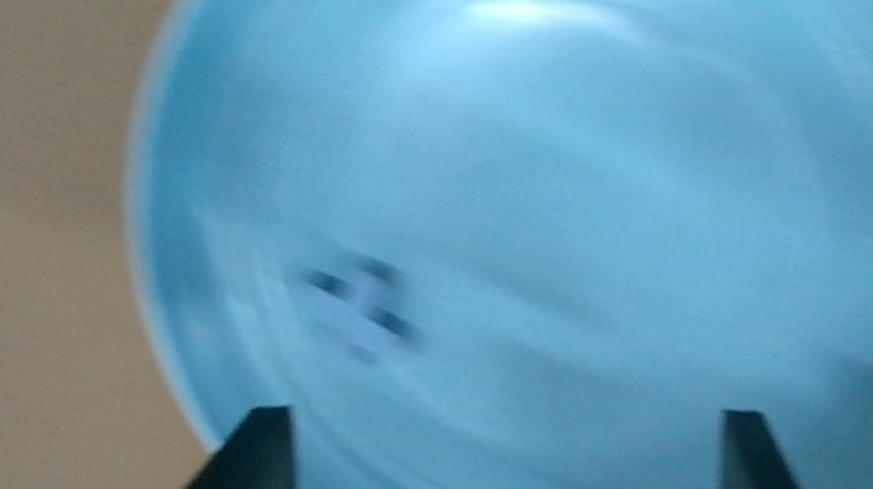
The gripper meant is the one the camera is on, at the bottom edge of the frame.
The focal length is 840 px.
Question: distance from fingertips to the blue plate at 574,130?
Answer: About 0.077 m.

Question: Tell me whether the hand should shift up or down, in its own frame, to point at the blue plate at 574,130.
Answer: Up.

